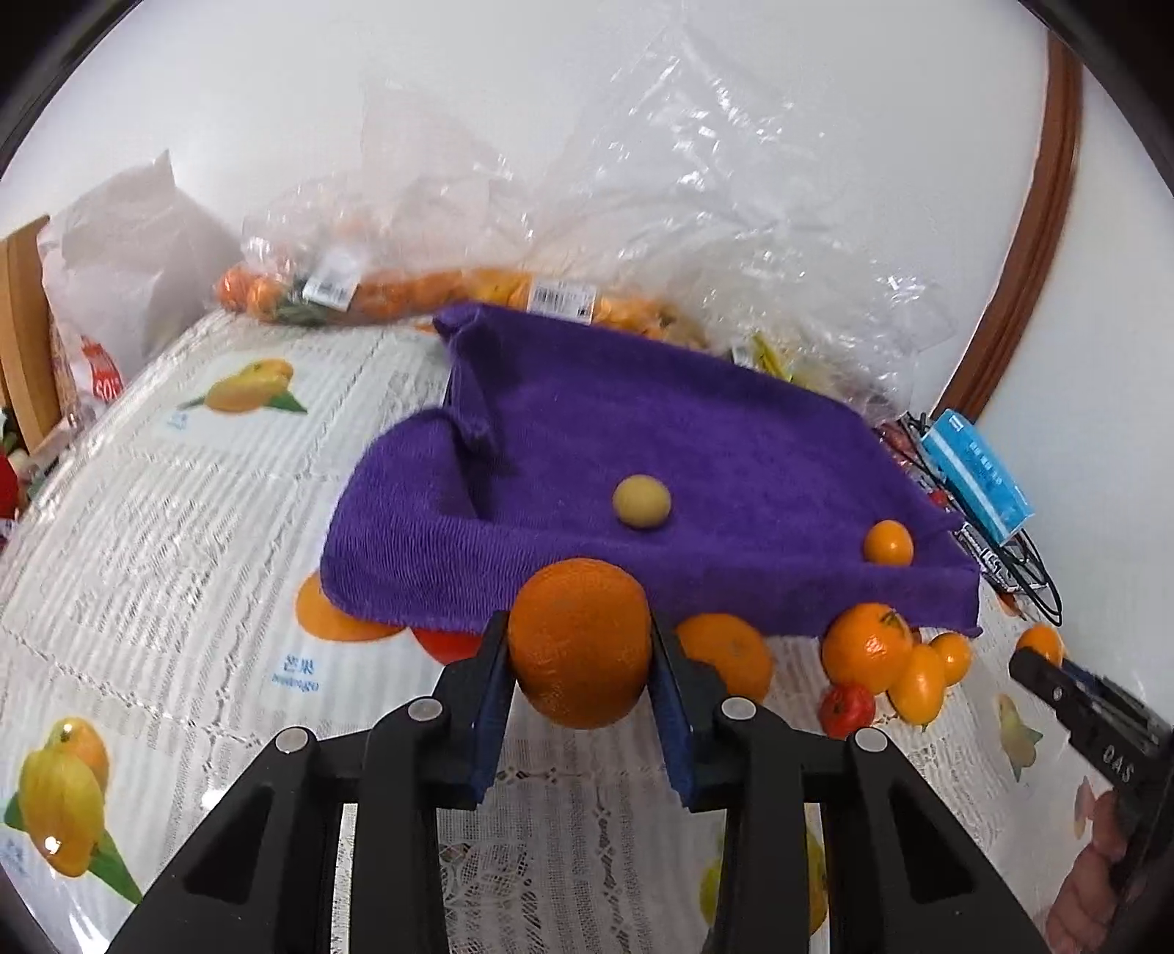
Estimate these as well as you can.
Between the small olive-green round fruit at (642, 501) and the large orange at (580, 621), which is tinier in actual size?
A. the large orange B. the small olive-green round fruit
B.
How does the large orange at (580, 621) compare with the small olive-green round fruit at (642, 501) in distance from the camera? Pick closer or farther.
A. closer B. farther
A.
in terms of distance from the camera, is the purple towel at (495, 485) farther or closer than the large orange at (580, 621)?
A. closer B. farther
B.
